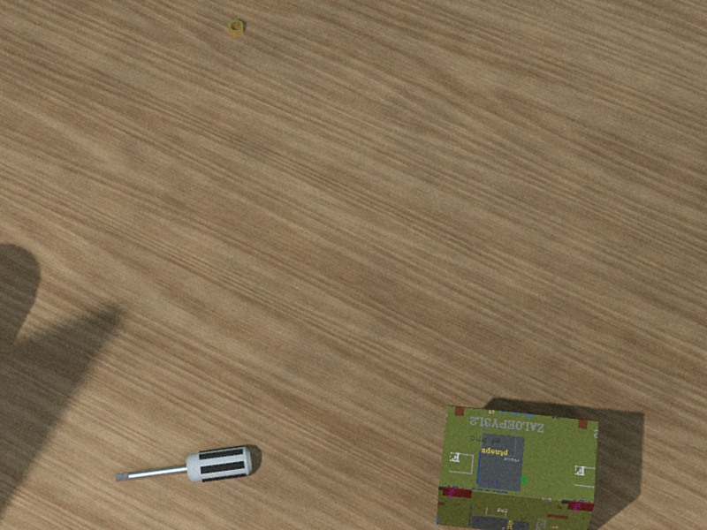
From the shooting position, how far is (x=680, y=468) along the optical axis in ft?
3.988

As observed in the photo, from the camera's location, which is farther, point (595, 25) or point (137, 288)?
point (595, 25)

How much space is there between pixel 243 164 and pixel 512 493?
15.27 inches

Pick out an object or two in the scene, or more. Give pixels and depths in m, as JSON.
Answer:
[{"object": "nut", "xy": [233, 25], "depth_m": 1.422}]

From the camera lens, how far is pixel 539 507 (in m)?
1.142

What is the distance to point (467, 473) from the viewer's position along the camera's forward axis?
3.729 feet

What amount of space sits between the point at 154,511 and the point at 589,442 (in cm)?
32.6

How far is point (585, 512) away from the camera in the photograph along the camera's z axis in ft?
3.738

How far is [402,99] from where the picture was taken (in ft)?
4.537

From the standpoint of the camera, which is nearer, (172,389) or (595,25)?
(172,389)

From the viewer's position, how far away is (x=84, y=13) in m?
1.435

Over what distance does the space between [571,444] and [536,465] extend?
2.9 cm

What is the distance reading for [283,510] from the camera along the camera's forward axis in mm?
1207

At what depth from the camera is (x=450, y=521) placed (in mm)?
1189

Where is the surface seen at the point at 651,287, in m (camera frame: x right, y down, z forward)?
(0.236, 0.018, 1.290)

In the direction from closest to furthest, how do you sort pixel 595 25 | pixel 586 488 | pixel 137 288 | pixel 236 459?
pixel 586 488, pixel 236 459, pixel 137 288, pixel 595 25

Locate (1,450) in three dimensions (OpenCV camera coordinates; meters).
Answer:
(-0.268, 0.141, 1.236)

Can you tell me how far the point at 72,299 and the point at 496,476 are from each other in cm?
38.2
